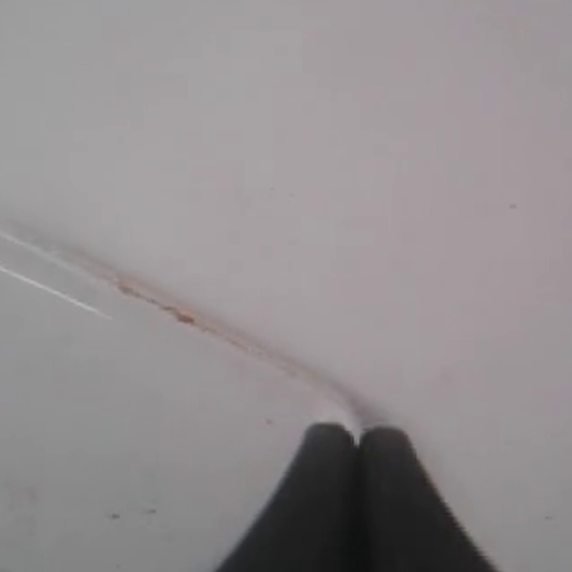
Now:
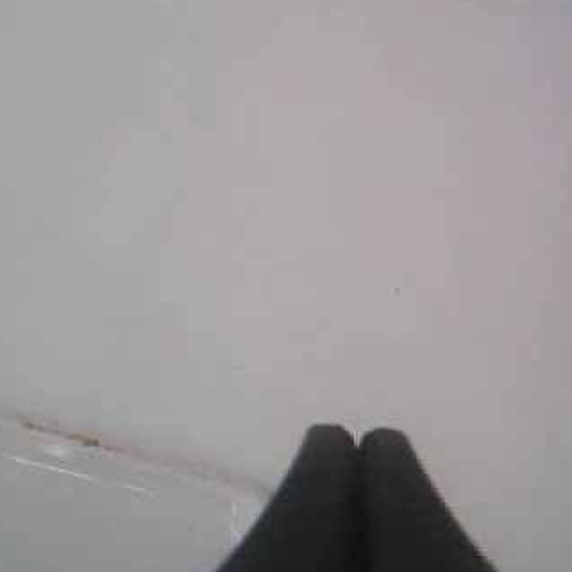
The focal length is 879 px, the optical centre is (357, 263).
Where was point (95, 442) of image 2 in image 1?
[190, 319]
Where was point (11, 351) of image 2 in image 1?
[109, 205]
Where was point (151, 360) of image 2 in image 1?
[248, 239]
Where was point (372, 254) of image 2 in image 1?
[489, 162]
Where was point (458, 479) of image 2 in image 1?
[539, 418]
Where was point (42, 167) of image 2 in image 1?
[154, 2]
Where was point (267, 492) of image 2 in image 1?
[349, 398]
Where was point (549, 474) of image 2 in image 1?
out of view
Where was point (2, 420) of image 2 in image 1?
[95, 279]
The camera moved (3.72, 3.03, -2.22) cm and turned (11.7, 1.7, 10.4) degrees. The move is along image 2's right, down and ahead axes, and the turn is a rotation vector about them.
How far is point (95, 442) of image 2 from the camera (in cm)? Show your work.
Same point in image 1: (190, 319)
Lens distortion: small
Corrected for the turn = (190, 319) rotated by (-11.7, -1.7, -10.4) degrees = (186, 538)
Shift in y = 538 - 442 = 96 px
Pixels from centre = 538 - 263 = 275 px
Depth = (focal length * move down - pixels from centre * move ahead) / shift = (879 * 3.03 - 275 * (-2.22)) / 96 = (2663.37 - (-610.5)) / 96 = 3273.87 / 96 = 34.1 cm
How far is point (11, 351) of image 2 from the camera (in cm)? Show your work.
Same point in image 1: (109, 205)
Lens distortion: small
Corrected for the turn = (109, 205) rotated by (-11.7, -1.7, -10.4) degrees = (87, 434)
Shift in y = 434 - 351 = 83 px
Pixels from centre = 434 - 263 = 171 px
Depth = (focal length * move down - pixels from centre * move ahead) / shift = (879 * 3.03 - 171 * (-2.22)) / 83 = (2663.37 - (-379.62)) / 83 = 3042.99 / 83 = 36.7 cm
